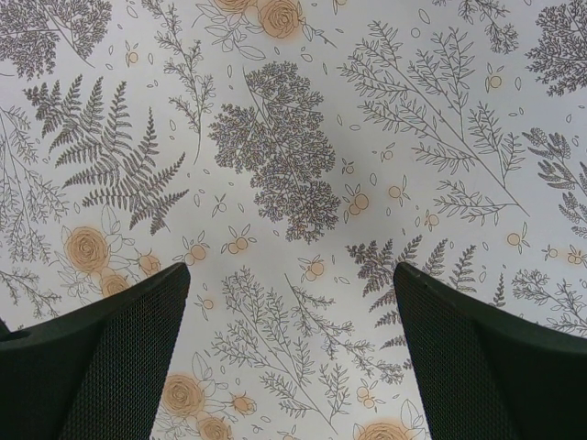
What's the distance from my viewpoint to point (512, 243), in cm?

About 25.0 centimeters.

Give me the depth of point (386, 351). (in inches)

About 10.8 inches.

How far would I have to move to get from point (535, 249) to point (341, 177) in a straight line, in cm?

About 14.4 centimeters.

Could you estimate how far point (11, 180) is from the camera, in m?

About 0.301 meters.

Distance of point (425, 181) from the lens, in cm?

About 25.2 centimeters.

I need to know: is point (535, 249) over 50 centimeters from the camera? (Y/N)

N.

